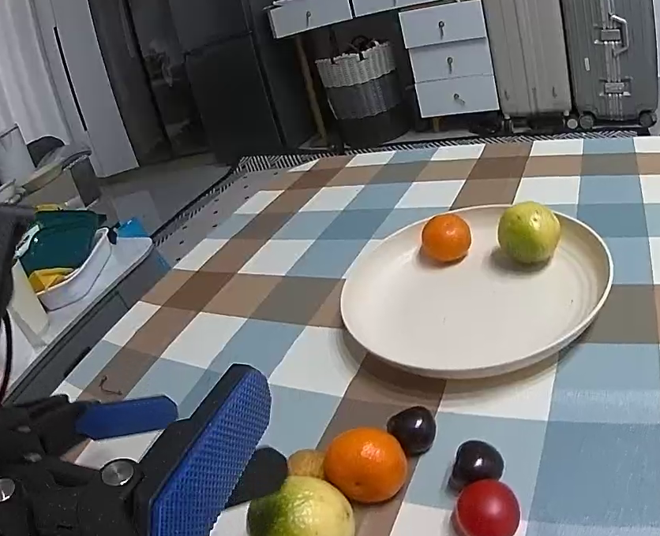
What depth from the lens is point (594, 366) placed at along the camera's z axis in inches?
10.06

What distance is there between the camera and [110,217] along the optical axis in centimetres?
181.7

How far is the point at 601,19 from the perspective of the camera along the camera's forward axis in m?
1.364

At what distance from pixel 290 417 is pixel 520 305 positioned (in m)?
0.176

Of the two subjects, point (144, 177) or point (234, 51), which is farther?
point (144, 177)

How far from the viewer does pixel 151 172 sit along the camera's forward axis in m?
3.109

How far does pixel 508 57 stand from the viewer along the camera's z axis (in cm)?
164.9

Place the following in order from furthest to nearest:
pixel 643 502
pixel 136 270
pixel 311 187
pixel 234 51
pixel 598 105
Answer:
pixel 234 51, pixel 598 105, pixel 136 270, pixel 311 187, pixel 643 502

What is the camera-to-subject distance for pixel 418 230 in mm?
416

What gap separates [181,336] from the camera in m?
0.435

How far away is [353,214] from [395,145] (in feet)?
5.211

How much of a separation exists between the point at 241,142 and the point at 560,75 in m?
1.608

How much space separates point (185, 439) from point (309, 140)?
243.1 cm

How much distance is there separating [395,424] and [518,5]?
1757 millimetres

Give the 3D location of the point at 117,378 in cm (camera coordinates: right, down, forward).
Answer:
(-20.1, 10.0, 40.9)

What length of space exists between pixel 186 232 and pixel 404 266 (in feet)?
5.543

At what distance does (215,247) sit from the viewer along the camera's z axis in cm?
57.7

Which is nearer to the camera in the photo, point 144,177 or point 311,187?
point 311,187

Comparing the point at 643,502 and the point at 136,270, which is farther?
the point at 136,270

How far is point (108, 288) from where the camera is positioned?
2.776 ft

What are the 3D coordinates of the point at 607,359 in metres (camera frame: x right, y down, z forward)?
(0.165, 0.059, 0.256)

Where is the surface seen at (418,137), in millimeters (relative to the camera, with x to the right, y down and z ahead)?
(376, -570, 2041)

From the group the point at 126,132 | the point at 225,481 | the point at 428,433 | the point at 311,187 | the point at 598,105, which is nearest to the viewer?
the point at 225,481
